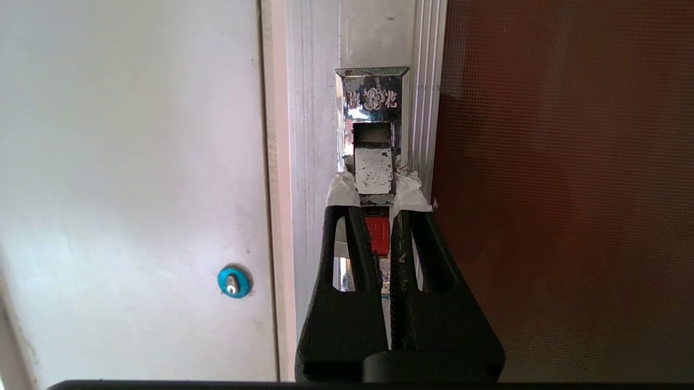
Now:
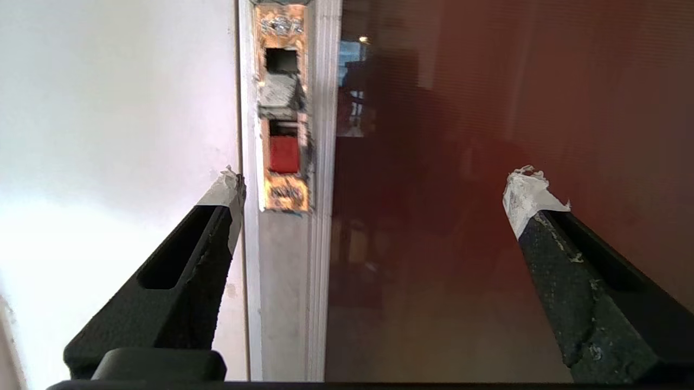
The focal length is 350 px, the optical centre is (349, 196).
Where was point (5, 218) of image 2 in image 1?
out of view
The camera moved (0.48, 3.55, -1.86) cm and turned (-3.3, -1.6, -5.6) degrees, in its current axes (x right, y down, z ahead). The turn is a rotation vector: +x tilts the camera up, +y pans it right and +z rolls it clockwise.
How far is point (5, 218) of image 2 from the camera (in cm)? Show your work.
Same point in image 1: out of view, so can't triangulate
Depth by eye ~ 55.6 cm
